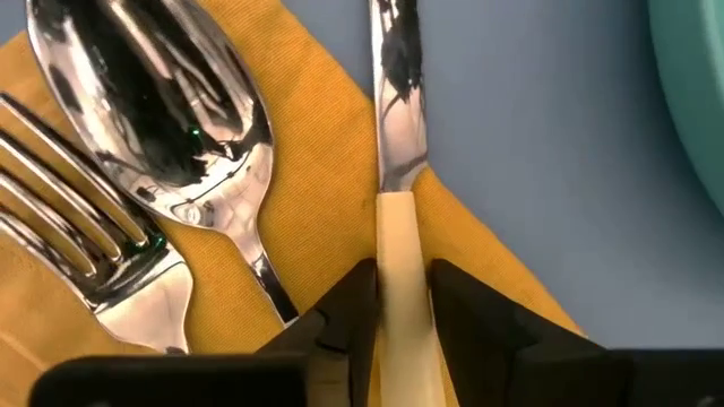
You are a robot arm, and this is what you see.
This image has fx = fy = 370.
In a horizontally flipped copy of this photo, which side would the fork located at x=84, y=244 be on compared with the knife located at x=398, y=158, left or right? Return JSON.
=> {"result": "right"}
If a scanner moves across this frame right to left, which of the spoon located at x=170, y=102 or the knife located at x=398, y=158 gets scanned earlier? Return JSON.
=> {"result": "the knife"}
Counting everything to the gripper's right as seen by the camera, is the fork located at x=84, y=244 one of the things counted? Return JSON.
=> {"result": "no"}
